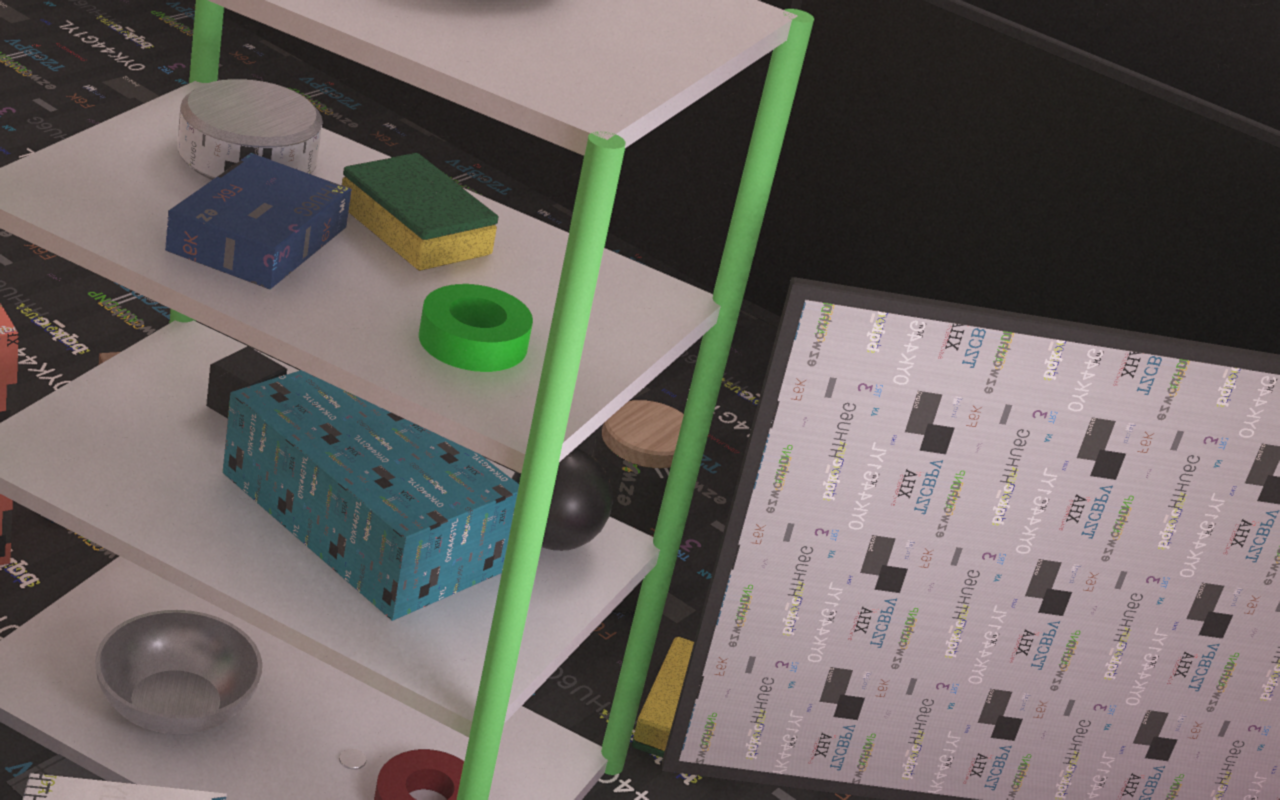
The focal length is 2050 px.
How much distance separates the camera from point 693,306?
1214 millimetres

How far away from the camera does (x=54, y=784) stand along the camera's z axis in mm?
1212

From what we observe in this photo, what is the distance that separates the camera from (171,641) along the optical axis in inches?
55.33

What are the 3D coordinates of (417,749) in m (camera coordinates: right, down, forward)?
(-0.148, 0.232, 1.361)

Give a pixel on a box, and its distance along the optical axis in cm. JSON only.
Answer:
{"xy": [258, 220], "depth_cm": 114.5}

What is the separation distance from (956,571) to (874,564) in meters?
0.051

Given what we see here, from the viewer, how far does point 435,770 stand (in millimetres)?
1348

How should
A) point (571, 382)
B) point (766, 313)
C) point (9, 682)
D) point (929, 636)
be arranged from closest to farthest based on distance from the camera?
point (571, 382) → point (929, 636) → point (9, 682) → point (766, 313)

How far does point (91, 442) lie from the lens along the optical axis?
1297 millimetres

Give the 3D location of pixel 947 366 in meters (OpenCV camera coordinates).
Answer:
(0.174, -0.019, 1.160)

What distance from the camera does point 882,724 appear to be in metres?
1.305

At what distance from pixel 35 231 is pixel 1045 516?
23.89 inches

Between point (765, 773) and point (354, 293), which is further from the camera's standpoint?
point (765, 773)

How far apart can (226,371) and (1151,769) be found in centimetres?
65.4

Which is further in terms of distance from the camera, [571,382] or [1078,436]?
[1078,436]

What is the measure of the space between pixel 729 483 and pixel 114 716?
1.952ft

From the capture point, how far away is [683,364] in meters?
1.902

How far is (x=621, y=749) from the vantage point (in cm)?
141.0
